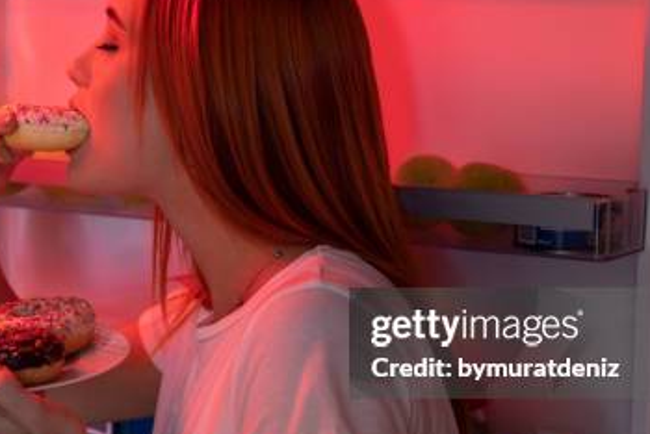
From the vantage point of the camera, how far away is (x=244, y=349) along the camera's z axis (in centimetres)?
121

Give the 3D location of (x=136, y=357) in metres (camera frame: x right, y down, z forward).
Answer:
(-0.19, 0.15, 1.53)

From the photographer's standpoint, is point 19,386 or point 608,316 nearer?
point 19,386

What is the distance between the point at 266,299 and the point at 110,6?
1.00 feet

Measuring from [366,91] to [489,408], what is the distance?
1.55 ft

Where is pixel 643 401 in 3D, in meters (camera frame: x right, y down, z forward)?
(0.32, 0.18, 1.50)

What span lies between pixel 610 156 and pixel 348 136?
368mm

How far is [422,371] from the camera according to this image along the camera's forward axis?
4.17 ft

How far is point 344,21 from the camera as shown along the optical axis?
4.23ft

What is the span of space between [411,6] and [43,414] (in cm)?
67

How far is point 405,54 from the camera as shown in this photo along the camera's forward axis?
1.63m

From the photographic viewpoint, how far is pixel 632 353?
1.51 meters

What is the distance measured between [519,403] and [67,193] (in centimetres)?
58

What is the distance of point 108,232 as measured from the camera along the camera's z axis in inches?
73.9

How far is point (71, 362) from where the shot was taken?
1313 mm

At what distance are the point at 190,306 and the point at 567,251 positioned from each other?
0.38m

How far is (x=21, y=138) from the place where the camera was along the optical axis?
1329 millimetres

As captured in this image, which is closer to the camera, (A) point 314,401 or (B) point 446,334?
(A) point 314,401

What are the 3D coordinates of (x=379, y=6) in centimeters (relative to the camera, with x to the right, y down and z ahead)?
(6, -23, 164)

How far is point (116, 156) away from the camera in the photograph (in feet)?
4.27

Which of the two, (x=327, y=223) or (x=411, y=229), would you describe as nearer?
(x=327, y=223)
